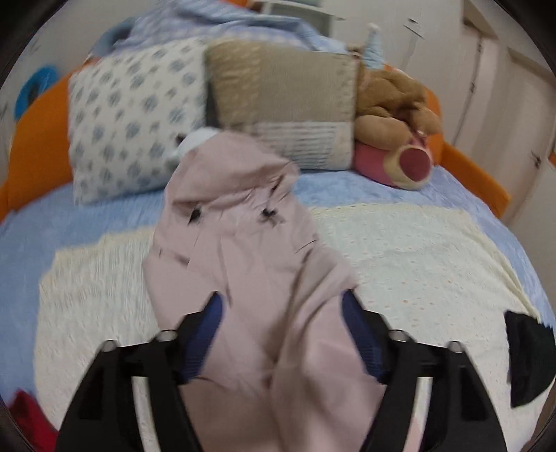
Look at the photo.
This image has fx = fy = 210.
<question>Need depth of the point at x=298, y=228 from the camera. Report lengths in centimetres. Tell me briefly.</question>
<answer>About 35 cm.</answer>
<question>Depth-wise, the point at x=259, y=290 or the point at x=209, y=107: which comes first? Tell me briefly.</question>
<answer>That would be the point at x=259, y=290.</answer>
<question>What depth does the camera see the point at x=222, y=97 at in centimetres? Tell me briefly.</question>
<answer>Looks like 39 cm.</answer>
<question>Report the point-to-point distance between the point at x=298, y=228 and the point at x=229, y=179. Report lengths in centimetres. Tell me briefly.</question>
<answer>Just about 15 cm.</answer>
<question>what is distance of the point at x=253, y=379 to the camera
Report lengths in centimetres. Tell me briefly.</question>
<answer>That's 18 cm.</answer>
<question>Which lies at a shorter distance from the camera: the point at x=229, y=179 or the point at x=174, y=298? Tell me briefly.</question>
<answer>The point at x=174, y=298 sits closer.</answer>
<question>Measure the straight-line distance from the point at x=174, y=298 to the point at x=253, y=379. Report lengths in centimetres. Tell me briefly.</question>
<answer>I'd say 13 cm.</answer>
